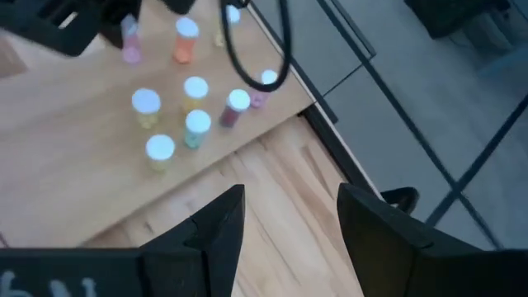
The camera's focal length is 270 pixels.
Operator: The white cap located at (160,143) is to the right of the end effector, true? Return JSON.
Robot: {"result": false}
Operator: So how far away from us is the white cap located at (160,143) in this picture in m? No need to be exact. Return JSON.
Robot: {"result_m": 0.26}
